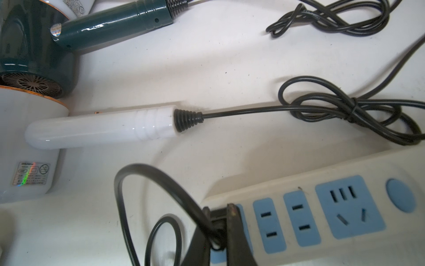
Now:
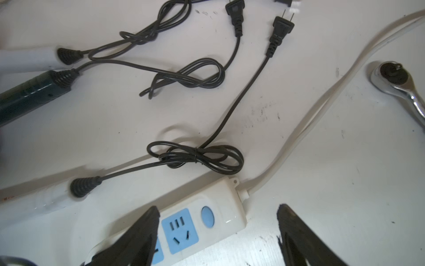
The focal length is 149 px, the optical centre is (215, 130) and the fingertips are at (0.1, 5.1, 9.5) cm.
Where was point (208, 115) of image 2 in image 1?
[356, 67]
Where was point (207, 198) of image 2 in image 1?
[395, 168]
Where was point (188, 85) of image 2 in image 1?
[328, 29]
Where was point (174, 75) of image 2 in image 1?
[320, 9]
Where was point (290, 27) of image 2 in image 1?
out of view
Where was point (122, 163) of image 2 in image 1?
[227, 107]
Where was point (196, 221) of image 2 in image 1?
[378, 197]
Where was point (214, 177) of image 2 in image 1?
[363, 146]
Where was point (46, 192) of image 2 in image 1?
[148, 113]
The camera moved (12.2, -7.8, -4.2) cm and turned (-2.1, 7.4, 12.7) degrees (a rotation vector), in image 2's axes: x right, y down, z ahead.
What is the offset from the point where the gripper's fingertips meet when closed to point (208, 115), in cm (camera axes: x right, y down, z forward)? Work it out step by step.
Match in image 1: (356, 67)
Lens distortion: small
With the camera's turn undone = (356, 67) rotated by (2.1, -7.4, -12.7) degrees = (310, 42)
Shift in x = 310 - 208 = 102 px
Pixels from centre = 310 - 215 = 95 px
Depth = (focal length * move right - pixels from centre * move ahead) / shift = (149 * 12.2 - 95 * (-4.2)) / 102 = (1817.8 - (-399)) / 102 = 2216.8 / 102 = 21.7 cm
Right of the camera = (x - centre x) * depth / focal length = (208 - 215) * 21.7 / 149 = -1.0 cm
Down from the camera = (y - centre y) * depth / focal length = (115 - 130) * 21.7 / 149 = -2.2 cm
Offset = (right, down, depth) - fingertips = (-1.0, -2.2, 21.7) - (0.1, 5.1, 9.5) = (-1.1, -7.3, 12.2) cm
Is that point where the fingertips would close? no
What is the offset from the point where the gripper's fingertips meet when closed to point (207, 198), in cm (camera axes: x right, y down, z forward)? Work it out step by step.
Match in image 1: (395, 168)
Lens distortion: small
With the camera's turn undone = (395, 168) rotated by (2.1, -7.4, -12.7) degrees = (356, 125)
Shift in x = 356 - 207 = 149 px
Pixels from centre = 356 - 215 = 141 px
Depth = (focal length * move right - pixels from centre * move ahead) / shift = (149 * 12.2 - 141 * (-4.2)) / 149 = (1817.8 - (-592.2)) / 149 = 2410 / 149 = 16.2 cm
Right of the camera: about -0.9 cm
Down from the camera: about 6.9 cm
Offset = (right, down, depth) - fingertips = (-0.9, 6.9, 16.2) - (0.1, 5.1, 9.5) = (-1.0, 1.8, 6.7) cm
Is that point where the fingertips would close? no
